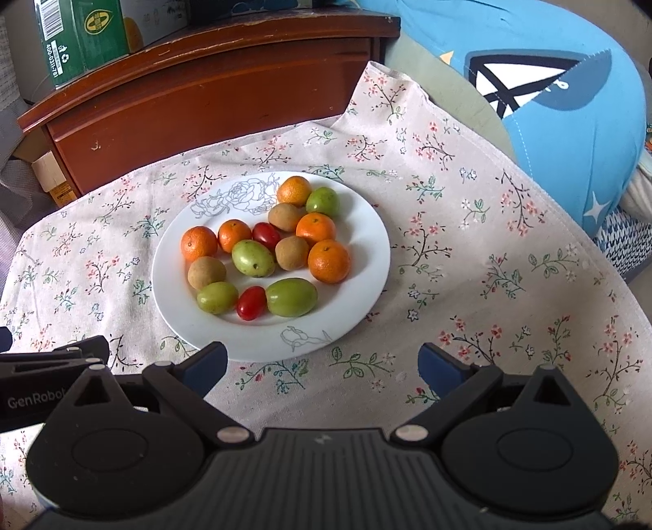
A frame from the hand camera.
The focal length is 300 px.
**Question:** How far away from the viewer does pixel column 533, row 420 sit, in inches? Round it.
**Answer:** Estimated at 2 in.

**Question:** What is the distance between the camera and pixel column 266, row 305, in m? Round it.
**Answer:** 0.22 m, roughly.

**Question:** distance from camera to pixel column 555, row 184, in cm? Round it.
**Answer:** Depth: 17 cm.

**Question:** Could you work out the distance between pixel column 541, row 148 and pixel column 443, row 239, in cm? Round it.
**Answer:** I get 13 cm.

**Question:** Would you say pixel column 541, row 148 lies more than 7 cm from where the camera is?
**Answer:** yes

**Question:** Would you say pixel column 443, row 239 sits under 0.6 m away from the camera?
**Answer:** yes

